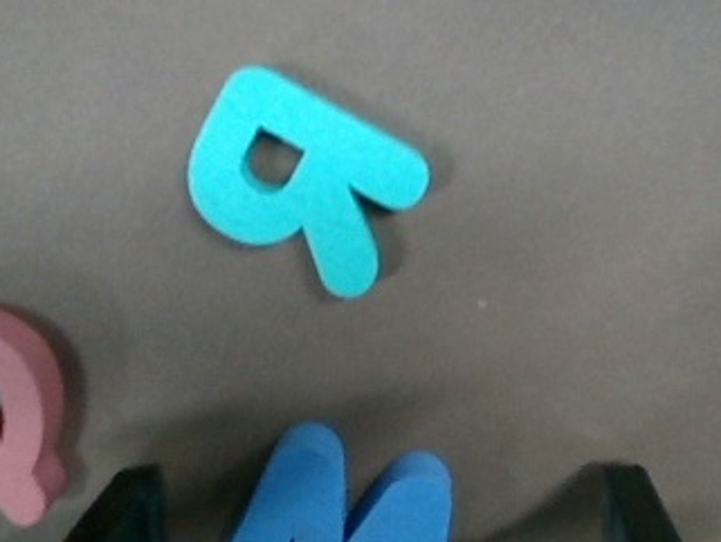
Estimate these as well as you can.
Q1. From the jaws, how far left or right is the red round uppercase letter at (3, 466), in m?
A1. About 0.060 m left.

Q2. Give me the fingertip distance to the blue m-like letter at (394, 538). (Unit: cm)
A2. I estimate 2.5 cm.

